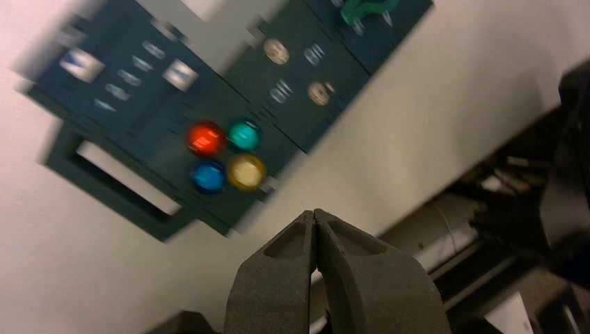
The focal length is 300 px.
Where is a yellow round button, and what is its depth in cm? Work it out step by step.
Pixel: (246, 170)
Opposite edges: (230, 161), (262, 182)
Size in pixels = √((262 - 230)² + (182 - 161)²) = 38 px
True size ≈ 3.4 cm
Distance from the camera = focal length · true size / size in pixels = 300 · 3.4 / 38 = 26.8 cm
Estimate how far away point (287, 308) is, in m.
0.069
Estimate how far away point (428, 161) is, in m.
0.427
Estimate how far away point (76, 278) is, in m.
0.342
